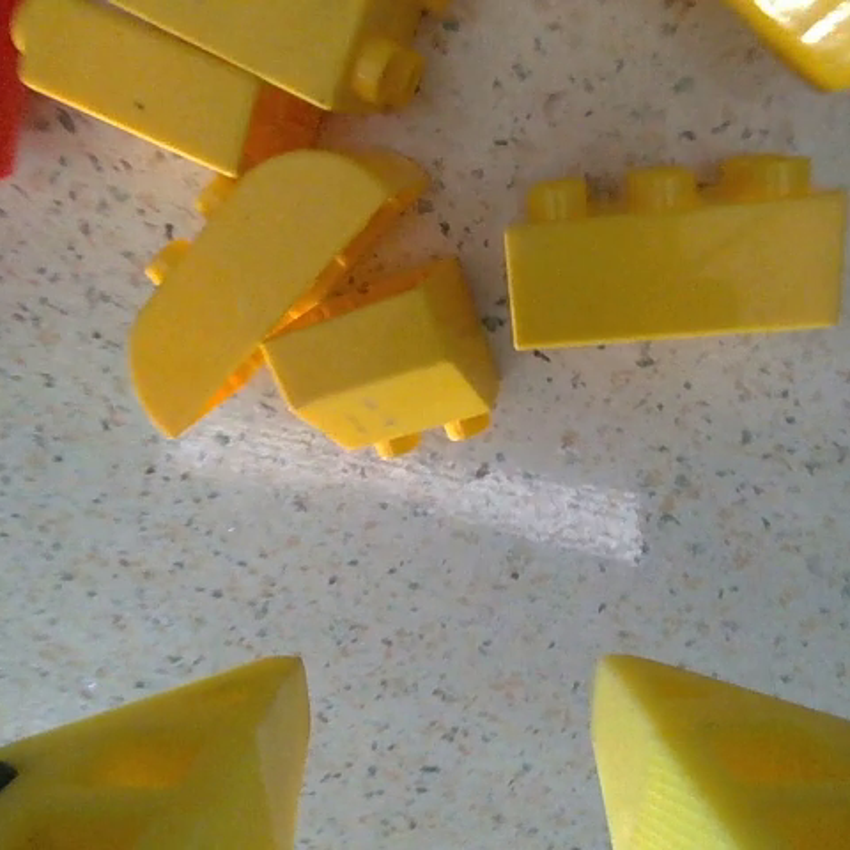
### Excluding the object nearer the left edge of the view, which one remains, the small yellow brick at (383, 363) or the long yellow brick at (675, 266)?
The long yellow brick.

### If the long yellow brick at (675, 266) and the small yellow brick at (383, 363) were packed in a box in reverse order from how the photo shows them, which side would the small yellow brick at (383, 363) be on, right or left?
Right.

